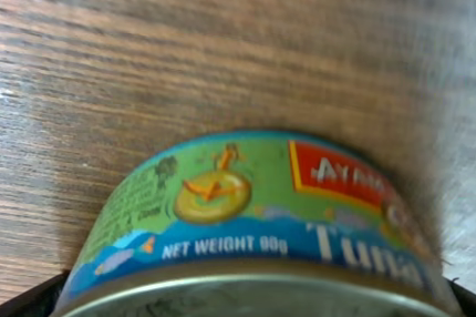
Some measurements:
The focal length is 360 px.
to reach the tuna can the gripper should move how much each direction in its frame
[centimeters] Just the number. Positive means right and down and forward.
0, -4, -3
